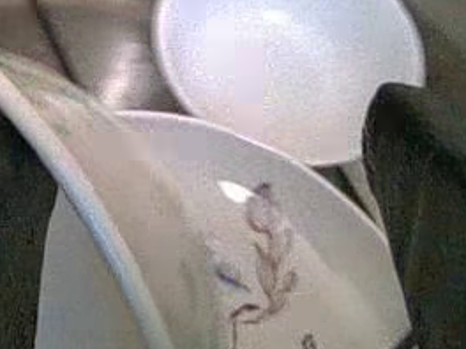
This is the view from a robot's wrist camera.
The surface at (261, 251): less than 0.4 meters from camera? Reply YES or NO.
YES

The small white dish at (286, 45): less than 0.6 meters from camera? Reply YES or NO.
YES

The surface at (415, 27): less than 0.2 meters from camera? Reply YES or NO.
NO

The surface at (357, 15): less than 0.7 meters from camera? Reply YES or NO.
YES

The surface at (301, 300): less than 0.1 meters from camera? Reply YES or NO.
NO

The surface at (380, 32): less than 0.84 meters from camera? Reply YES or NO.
YES

